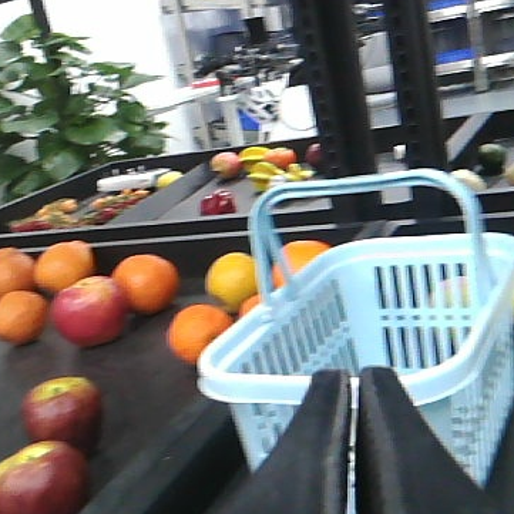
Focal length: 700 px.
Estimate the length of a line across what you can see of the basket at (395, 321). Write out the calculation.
Real size ≈ 21.4 cm
Opposite edges: (250, 312), (513, 330)
Size in the image = √((513 - 250)² + (330 - 312)²) = 264 px
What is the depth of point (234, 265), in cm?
97.1
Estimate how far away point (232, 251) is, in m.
1.152
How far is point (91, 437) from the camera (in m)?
0.697
